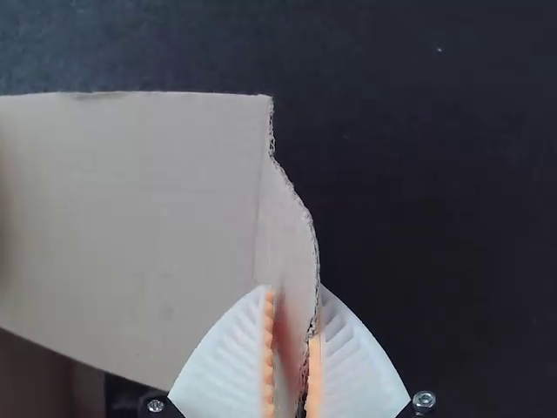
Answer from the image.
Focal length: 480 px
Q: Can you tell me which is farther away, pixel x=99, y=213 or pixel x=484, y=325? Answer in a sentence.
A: Comparing pixel x=484, y=325 and pixel x=99, y=213, the more distant object is pixel x=484, y=325.
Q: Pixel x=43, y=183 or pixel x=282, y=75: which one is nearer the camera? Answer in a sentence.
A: Weighing pixel x=43, y=183 against pixel x=282, y=75 for camera distance, the nearer is pixel x=43, y=183.
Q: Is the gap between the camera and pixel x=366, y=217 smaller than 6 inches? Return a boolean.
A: False
